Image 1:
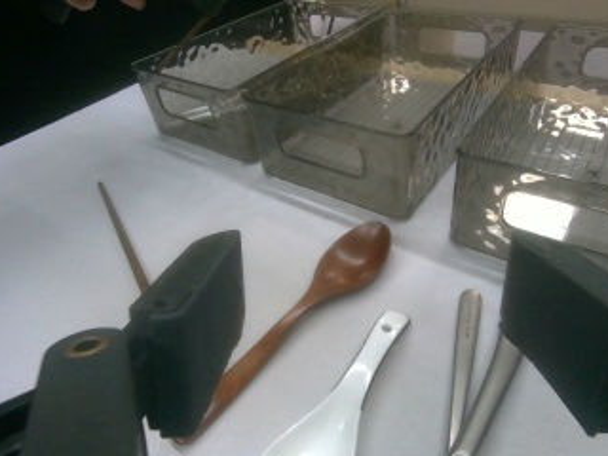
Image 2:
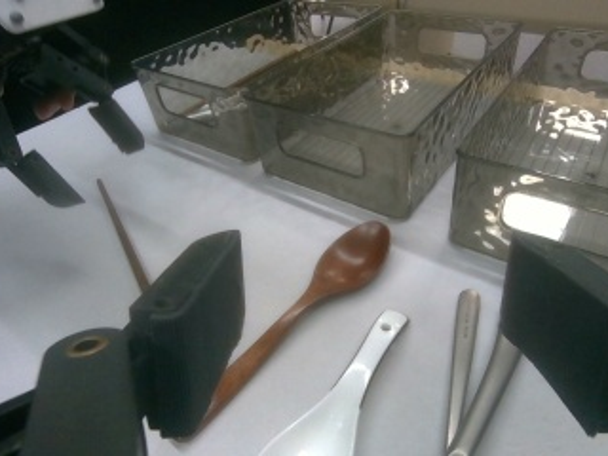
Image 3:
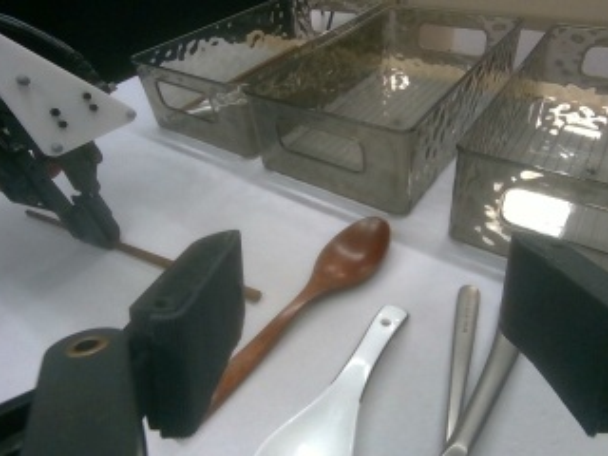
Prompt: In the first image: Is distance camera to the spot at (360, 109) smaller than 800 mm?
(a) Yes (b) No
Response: a

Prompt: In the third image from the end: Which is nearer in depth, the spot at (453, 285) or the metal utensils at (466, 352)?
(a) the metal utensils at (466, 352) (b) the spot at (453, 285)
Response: a

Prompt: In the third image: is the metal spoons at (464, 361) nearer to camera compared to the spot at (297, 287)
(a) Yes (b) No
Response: a

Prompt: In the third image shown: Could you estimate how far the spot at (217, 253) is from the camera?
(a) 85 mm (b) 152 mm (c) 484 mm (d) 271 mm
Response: a

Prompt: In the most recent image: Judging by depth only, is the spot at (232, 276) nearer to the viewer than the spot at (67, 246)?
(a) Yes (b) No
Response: a

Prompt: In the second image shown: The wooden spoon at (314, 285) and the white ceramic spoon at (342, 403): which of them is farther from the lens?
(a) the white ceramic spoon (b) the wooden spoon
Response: b

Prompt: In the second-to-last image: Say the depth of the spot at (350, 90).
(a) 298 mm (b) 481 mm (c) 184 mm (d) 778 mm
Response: b

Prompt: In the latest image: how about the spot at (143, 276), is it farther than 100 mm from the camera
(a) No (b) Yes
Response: b

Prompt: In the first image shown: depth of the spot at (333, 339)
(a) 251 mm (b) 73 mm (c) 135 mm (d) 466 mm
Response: a

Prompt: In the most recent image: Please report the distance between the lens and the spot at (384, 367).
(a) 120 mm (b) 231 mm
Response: b

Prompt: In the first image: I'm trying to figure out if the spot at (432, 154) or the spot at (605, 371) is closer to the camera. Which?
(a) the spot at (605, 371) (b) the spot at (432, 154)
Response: a

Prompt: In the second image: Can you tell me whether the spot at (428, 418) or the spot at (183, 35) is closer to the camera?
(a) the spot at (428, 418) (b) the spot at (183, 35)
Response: a

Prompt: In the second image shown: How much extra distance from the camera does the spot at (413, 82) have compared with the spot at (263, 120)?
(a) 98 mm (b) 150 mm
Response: b

